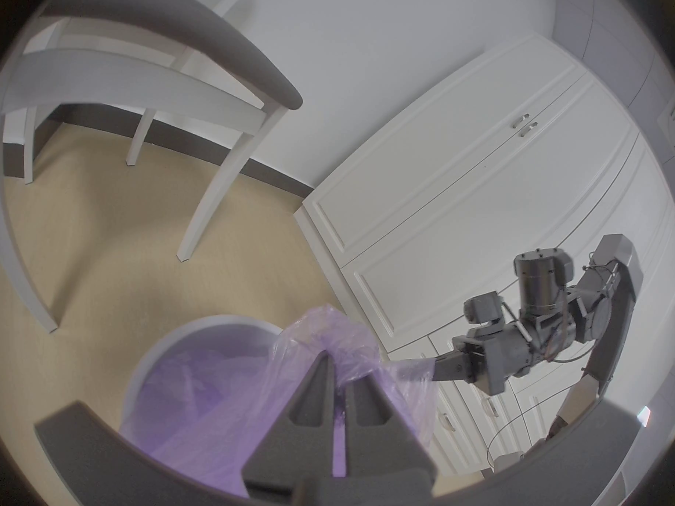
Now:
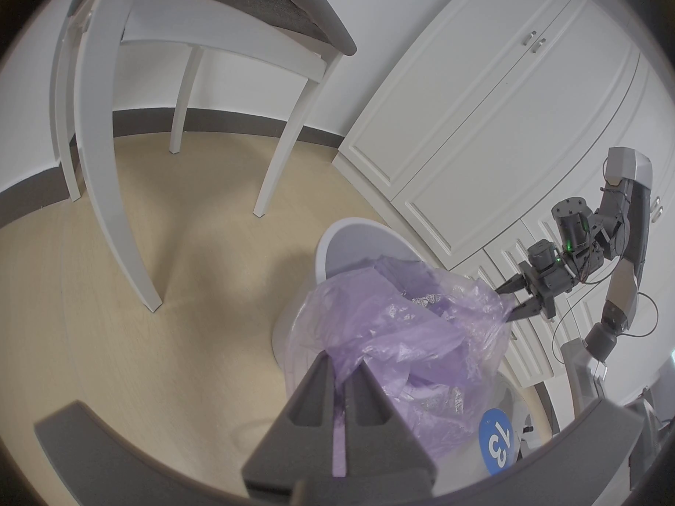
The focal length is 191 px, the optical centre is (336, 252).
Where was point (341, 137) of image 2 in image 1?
[310, 190]
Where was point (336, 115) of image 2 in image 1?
[311, 166]
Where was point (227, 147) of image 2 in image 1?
[185, 172]
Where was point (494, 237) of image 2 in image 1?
[442, 326]
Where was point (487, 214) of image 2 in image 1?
[438, 301]
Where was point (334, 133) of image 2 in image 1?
[304, 184]
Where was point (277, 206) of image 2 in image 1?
[207, 252]
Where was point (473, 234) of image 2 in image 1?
[420, 319]
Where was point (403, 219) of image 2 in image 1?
[349, 289]
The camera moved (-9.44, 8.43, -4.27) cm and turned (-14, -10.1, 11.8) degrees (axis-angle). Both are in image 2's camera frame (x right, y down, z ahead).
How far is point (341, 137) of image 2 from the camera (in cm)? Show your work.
In image 1: (310, 190)
Lens distortion: too large to triangulate
Depth ≈ 113.8 cm
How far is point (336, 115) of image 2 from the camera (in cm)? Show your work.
In image 1: (311, 166)
Lens distortion: too large to triangulate
Depth ≈ 95.2 cm
